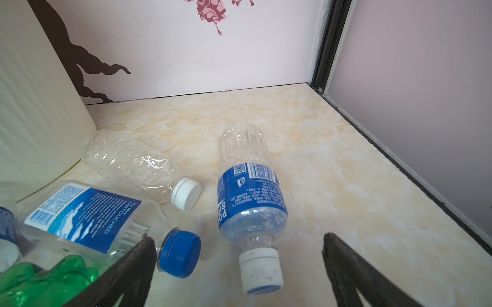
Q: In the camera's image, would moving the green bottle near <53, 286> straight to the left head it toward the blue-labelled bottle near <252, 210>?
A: no
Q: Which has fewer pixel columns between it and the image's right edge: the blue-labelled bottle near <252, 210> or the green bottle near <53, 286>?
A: the blue-labelled bottle
